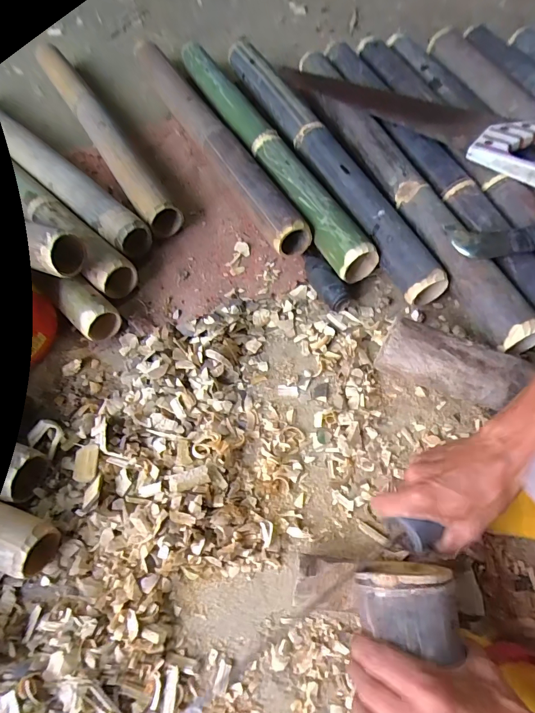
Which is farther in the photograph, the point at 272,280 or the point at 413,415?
the point at 272,280

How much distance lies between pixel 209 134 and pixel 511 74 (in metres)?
0.501

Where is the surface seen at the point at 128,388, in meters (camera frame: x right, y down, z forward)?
(-0.179, 0.042, 0.515)

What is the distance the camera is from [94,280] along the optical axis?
53.0 centimetres

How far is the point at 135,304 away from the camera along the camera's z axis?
564mm

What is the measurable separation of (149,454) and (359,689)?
0.958 feet

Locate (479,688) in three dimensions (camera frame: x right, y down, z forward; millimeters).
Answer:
(141, 221, 267)

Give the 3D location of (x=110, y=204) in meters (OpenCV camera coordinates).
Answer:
(-0.227, -0.221, 0.580)

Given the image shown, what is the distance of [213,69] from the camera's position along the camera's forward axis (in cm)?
77.8

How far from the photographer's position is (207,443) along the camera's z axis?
1.501 feet

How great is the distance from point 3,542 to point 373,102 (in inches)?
29.97

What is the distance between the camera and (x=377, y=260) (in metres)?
0.531

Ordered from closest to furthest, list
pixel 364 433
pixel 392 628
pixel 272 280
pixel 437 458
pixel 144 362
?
pixel 392 628 → pixel 437 458 → pixel 364 433 → pixel 144 362 → pixel 272 280

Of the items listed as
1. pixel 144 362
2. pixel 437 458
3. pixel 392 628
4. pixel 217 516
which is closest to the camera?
pixel 392 628

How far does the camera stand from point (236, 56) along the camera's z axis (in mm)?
812

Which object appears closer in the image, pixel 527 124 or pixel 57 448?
pixel 57 448

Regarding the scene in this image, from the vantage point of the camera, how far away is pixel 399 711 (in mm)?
265

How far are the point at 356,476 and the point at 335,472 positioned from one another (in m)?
0.023

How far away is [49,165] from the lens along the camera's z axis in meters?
0.647

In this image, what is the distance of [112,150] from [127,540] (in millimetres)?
593

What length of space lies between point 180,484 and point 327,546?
0.166 m

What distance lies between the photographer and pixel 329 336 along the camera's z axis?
52.3 centimetres

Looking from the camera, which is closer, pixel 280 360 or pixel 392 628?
pixel 392 628
